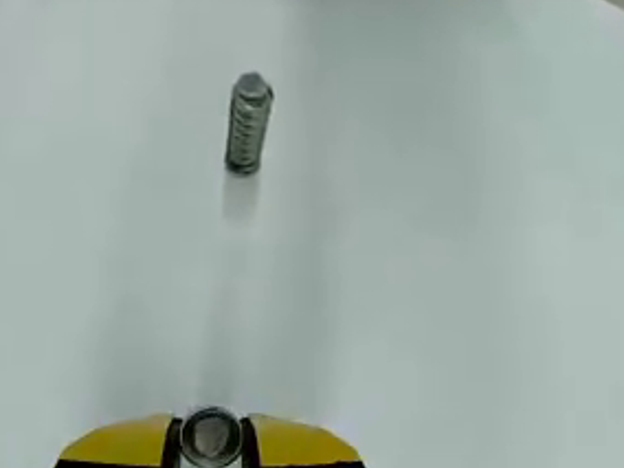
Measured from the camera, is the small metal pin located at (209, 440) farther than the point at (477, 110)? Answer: No.
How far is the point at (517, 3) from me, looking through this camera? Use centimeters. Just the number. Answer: 32.9
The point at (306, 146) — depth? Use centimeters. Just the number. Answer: 22.6
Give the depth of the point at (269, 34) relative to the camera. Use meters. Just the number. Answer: 0.251
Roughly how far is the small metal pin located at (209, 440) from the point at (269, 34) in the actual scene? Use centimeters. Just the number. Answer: 21.9
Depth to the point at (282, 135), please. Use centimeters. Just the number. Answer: 22.6
